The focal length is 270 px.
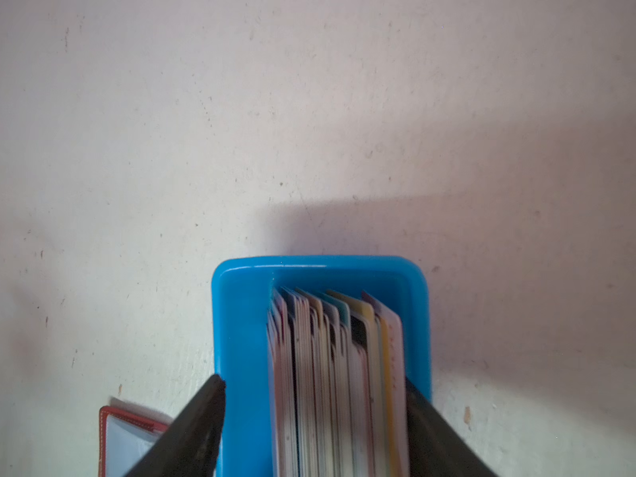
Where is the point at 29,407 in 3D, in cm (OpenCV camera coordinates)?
(-29.7, 16.3, 25.6)

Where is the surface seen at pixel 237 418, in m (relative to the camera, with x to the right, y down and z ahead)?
(-0.038, 0.080, 0.124)

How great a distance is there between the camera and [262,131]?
0.540 feet

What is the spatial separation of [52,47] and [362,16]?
1.072ft

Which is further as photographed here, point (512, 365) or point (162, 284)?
point (162, 284)

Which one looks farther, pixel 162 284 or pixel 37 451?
pixel 37 451

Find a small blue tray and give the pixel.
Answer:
(242, 330)

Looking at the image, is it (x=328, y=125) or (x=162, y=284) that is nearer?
(x=328, y=125)

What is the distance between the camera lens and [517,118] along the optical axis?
120 mm

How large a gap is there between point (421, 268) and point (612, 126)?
0.09 metres

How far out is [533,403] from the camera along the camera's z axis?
115 mm

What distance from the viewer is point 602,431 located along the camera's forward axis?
108 millimetres

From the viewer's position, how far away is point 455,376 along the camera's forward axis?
0.411 ft

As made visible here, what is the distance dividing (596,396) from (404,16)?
0.575ft

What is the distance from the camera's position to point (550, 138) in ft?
0.38

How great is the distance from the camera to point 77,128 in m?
0.24

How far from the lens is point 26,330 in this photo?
26.1 centimetres

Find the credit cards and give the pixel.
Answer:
[333, 372]

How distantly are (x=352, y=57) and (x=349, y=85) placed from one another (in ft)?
0.05
